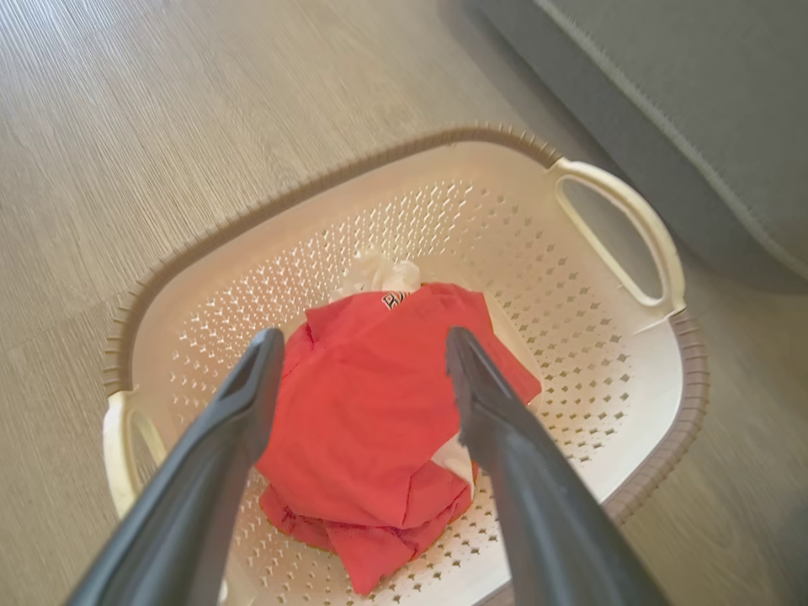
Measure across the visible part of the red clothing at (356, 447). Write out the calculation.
Actual size ≈ 23.1 cm
Endpoints: (288, 532), (480, 294)
Size in the image = √((480 − 288)² + (532 − 294)²) = 306 px
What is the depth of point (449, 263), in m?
0.377
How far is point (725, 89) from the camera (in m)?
0.274
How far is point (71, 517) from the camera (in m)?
0.312
